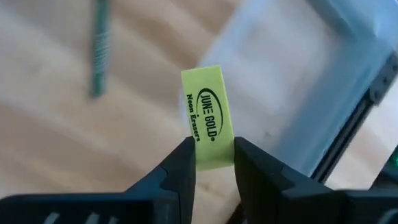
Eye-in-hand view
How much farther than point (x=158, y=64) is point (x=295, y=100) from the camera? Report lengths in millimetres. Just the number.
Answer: 56
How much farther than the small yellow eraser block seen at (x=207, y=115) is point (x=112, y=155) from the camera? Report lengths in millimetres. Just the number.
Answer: 95
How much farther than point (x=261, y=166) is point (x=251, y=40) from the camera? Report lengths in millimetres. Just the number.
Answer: 147
